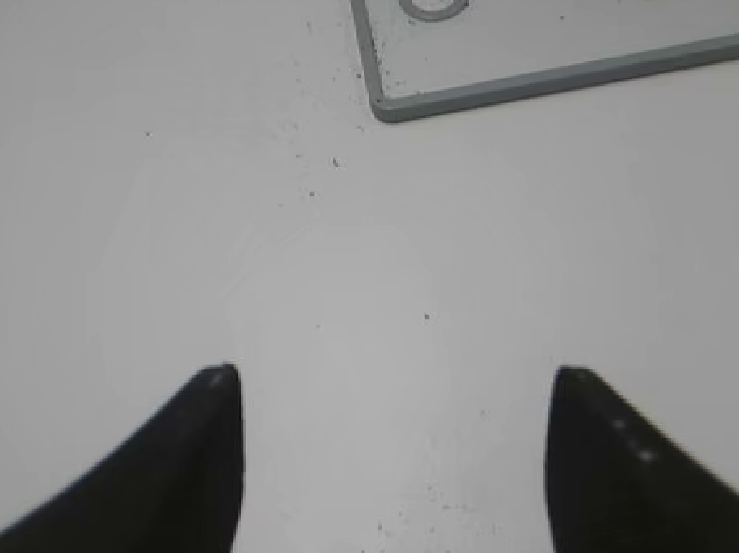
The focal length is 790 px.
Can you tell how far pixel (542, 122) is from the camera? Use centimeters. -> 40.8 centimeters
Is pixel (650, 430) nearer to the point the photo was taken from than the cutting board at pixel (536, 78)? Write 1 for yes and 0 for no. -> 1
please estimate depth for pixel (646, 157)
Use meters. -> 0.392 meters
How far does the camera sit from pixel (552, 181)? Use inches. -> 15.4 inches
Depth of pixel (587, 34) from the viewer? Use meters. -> 0.421 meters
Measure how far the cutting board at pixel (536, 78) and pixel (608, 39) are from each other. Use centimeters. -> 4.7 centimeters
